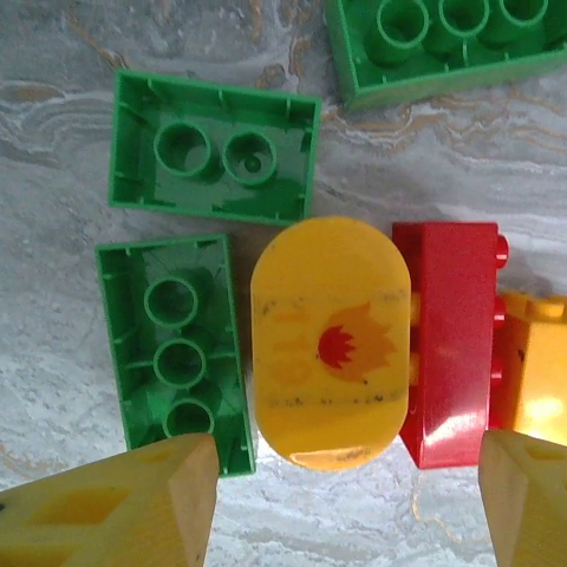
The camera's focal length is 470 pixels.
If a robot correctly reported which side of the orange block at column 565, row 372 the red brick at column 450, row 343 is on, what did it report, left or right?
left

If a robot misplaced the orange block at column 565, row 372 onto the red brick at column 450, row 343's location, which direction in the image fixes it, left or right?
right

